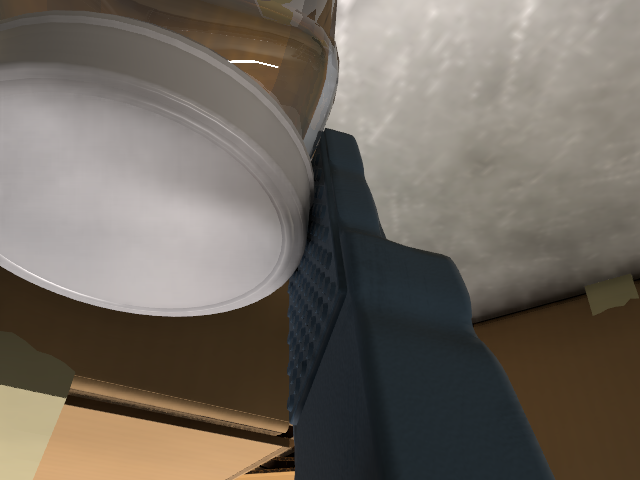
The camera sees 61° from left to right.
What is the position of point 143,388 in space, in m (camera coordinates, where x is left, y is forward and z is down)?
(0.055, 0.168, 0.046)

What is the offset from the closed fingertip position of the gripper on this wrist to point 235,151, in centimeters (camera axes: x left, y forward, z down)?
(0.9, -5.5, 0.1)

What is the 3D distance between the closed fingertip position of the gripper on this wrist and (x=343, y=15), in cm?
7.3

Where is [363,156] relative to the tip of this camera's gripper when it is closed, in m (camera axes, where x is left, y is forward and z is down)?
(-0.024, 0.091, -0.021)

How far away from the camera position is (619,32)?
18.3 centimetres

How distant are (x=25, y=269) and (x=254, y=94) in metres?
0.070

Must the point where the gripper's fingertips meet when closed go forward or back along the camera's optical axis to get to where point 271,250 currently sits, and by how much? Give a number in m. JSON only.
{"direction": "back", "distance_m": 0.033}

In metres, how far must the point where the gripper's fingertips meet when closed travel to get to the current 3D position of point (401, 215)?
0.129

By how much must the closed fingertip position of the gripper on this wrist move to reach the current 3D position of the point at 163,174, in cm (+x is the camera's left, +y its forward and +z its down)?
(2.2, -4.9, 0.4)

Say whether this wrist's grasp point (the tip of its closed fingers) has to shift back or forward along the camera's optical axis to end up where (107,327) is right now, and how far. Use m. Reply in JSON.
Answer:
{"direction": "forward", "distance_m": 0.029}

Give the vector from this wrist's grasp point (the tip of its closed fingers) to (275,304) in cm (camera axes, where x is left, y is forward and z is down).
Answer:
(1.2, 6.3, 4.0)

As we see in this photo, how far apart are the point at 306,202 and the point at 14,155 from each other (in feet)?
0.171

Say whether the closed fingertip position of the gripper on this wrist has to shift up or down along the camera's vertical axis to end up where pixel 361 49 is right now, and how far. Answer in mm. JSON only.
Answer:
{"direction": "up", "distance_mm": 52}

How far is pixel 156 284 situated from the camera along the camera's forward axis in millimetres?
124

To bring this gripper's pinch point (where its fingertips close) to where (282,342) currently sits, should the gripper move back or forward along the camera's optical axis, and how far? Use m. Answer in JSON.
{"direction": "forward", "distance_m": 0.056}

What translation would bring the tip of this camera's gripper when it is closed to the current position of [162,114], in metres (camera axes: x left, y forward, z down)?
(0.019, -0.060, -0.004)

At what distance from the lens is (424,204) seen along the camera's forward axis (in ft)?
0.844

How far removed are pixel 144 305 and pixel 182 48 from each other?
69 mm

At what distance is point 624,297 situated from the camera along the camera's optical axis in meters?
0.289

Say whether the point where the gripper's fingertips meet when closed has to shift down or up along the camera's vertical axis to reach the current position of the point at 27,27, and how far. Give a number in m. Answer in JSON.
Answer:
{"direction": "up", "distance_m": 0.018}
